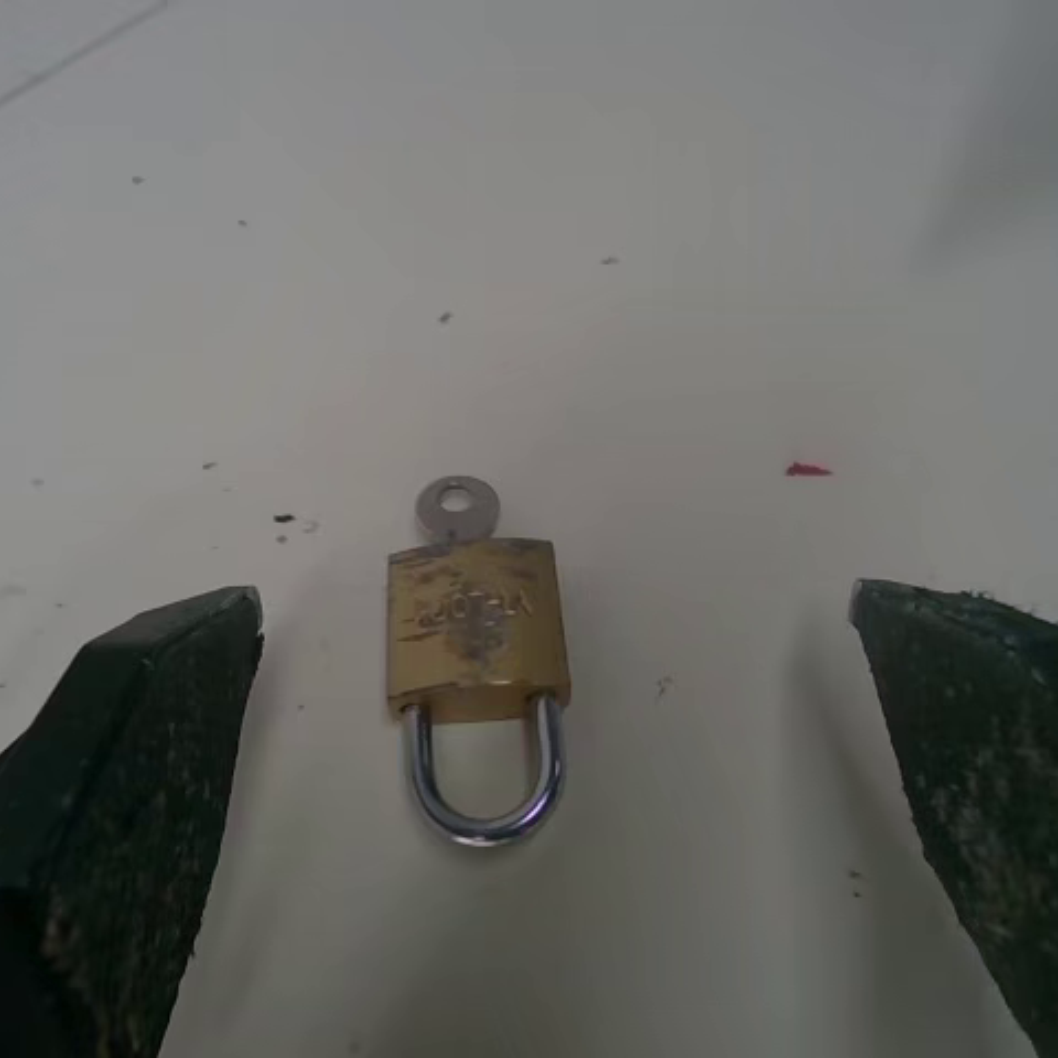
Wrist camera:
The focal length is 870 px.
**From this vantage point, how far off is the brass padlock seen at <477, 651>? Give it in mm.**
105 millimeters

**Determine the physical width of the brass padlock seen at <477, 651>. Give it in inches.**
0.9 inches

